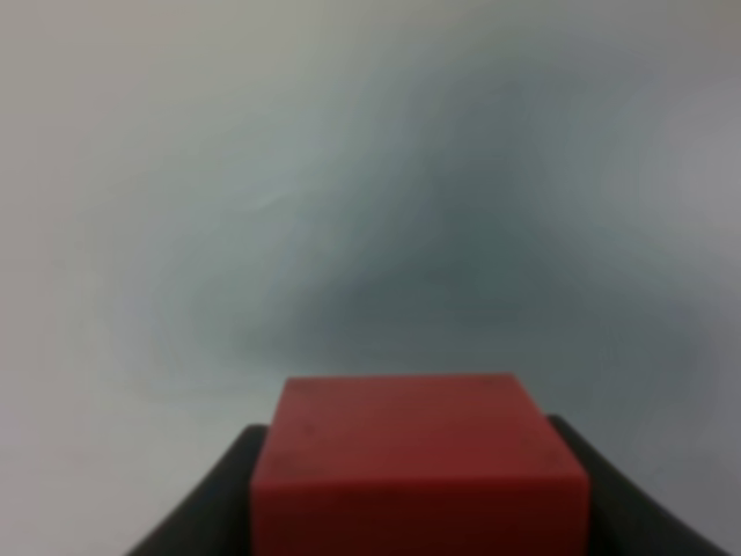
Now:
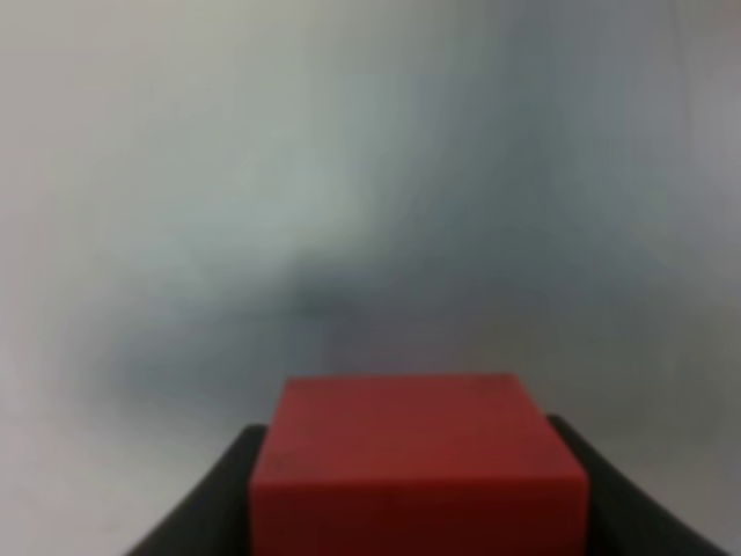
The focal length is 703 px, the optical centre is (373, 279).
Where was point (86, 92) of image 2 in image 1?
[72, 259]
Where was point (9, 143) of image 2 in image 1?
[20, 293]
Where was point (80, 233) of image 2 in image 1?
[66, 351]
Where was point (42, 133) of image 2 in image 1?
[42, 287]
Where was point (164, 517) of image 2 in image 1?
on the gripper
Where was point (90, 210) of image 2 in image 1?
[74, 336]
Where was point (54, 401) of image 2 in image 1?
[46, 470]
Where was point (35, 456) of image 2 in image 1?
[31, 511]
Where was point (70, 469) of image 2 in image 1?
[56, 519]
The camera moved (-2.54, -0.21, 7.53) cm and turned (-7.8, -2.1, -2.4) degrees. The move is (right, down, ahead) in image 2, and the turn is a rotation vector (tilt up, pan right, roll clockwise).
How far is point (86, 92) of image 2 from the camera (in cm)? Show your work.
Match in image 1: (72, 259)
Lens distortion: small
Without the rotation = (72, 259) rotated by (7.8, 2.1, 2.4) degrees = (101, 151)
Parallax in y = 151 − 92 = 59 px
Pixels from centre = 151 − 279 = -128 px
Depth = (focal length × move down − pixels from centre × move ahead) ÷ parallax = (703 × (-0.21) − (-128) × 7.53) ÷ 59 = (-147.63 − (-963.84)) ÷ 59 = 816.21 ÷ 59 = 13.8 cm
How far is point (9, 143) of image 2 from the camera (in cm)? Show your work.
Match in image 1: (20, 293)
Lens distortion: small
Without the rotation = (20, 293) rotated by (7.8, 2.1, 2.4) degrees = (51, 183)
Parallax in x = 51 − 9 = 42 px
Pixels from centre = 51 − 373 = -322 px
Depth = (focal length × move right − pixels from centre × move ahead) ÷ parallax = (703 × (-2.54) − (-322) × 7.53) ÷ 42 = (-1785.62 − (-2424.66)) ÷ 42 = 639.04 ÷ 42 = 15.2 cm
